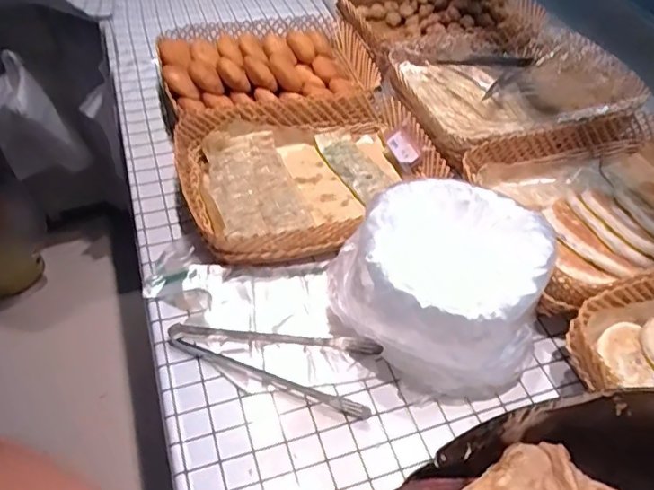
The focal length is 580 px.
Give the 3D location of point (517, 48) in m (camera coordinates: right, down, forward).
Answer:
(0.345, -0.358, 1.048)

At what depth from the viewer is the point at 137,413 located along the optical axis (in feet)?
4.743

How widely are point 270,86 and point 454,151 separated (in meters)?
0.306

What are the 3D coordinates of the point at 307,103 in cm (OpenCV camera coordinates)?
(-3.1, -22.4, 91.6)

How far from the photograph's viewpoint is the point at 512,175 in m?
0.866

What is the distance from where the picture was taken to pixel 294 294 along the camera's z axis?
31.64 inches

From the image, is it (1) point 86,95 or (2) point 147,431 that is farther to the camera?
(2) point 147,431

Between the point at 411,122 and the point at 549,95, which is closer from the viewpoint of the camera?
the point at 411,122

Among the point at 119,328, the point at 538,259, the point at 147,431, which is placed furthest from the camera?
the point at 119,328

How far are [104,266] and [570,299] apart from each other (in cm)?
140.1

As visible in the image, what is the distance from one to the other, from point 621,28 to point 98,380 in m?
1.538

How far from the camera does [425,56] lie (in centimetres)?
97.2

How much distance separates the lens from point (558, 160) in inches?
35.09

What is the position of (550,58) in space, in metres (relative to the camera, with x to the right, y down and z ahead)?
(0.404, -0.338, 1.047)

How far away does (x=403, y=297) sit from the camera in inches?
24.10

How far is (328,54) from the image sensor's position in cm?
102.9

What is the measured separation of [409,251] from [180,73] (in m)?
0.488

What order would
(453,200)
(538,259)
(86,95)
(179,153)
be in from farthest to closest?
1. (86,95)
2. (179,153)
3. (453,200)
4. (538,259)

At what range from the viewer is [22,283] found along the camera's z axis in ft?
6.024

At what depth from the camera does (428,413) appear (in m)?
0.716

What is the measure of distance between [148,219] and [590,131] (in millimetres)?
693

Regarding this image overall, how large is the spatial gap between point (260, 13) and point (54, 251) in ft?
3.370
